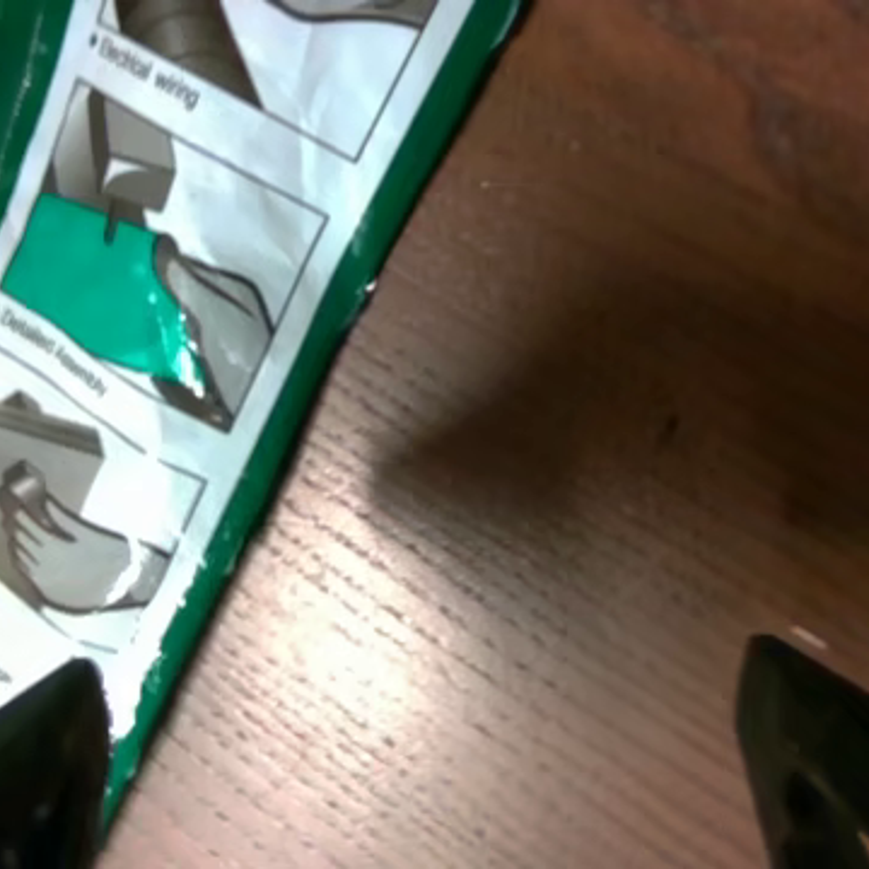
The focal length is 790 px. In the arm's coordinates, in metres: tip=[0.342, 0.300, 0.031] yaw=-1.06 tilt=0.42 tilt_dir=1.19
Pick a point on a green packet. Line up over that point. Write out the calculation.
Green packet: pixel (61, 196)
Going straight down, the gripper lands at: (470, 612)
Gap right in the image: about -0.065 m
Gap up in the image: about 0.070 m
Image right, in the arm's axes = (cos(yaw), sin(yaw)) = (cos(-1.06), sin(-1.06)) = (0.489, -0.872)
Image up, in the arm's axes = (-sin(yaw), cos(yaw)) = (0.872, 0.489)
Move = gap right * image right + gap up * image up = -0.065 * (0.489, -0.872) + 0.070 * (0.872, 0.489) = (0.029, 0.091) m
Target = tip + move = (0.342, 0.300) + (0.029, 0.091) = (0.371, 0.391) m
Length of the move = sqrt(0.029^2 + 0.091^2) = 0.096 m
Lined up before moving (within 0.02 m)? 0.096 >= 0.02, so no
